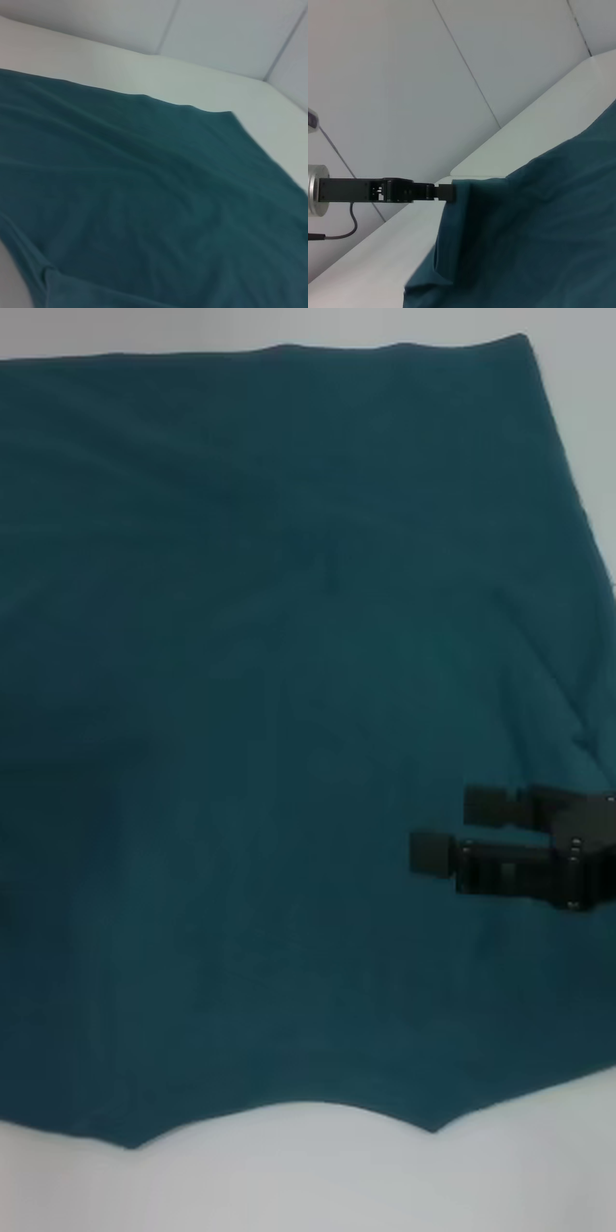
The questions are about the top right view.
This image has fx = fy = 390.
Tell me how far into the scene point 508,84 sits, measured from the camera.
roughly 106.2 centimeters
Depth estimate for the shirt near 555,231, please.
roughly 46.4 centimeters
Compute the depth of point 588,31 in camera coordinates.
roughly 115.4 centimeters
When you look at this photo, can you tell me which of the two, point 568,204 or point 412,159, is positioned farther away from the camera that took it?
point 412,159
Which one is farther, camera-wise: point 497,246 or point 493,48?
point 493,48
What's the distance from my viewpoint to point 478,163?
roughly 85.2 centimeters
